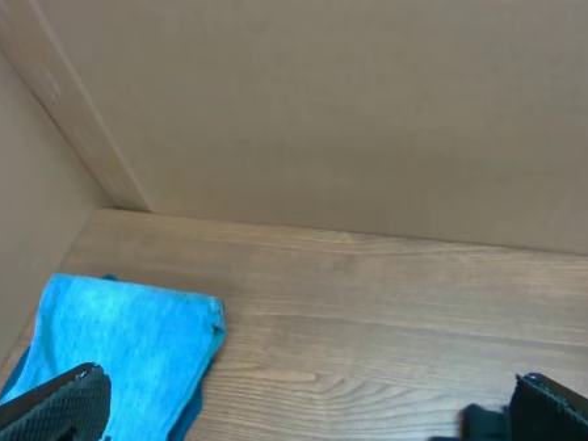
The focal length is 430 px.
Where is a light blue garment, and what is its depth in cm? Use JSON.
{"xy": [145, 330], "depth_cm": 55.9}
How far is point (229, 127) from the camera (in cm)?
59.5
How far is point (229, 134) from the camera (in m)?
0.605
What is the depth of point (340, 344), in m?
0.632
